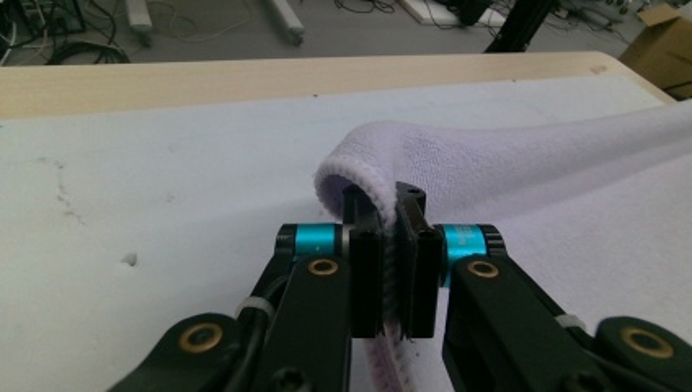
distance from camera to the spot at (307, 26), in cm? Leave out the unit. 162.7
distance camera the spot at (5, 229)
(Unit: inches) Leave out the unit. 5.4
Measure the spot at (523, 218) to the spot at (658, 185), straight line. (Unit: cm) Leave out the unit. 14.7
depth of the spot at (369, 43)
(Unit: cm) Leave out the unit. 167.9
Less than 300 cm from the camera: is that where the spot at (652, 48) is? Yes
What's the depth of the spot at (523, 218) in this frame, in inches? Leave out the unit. 8.3
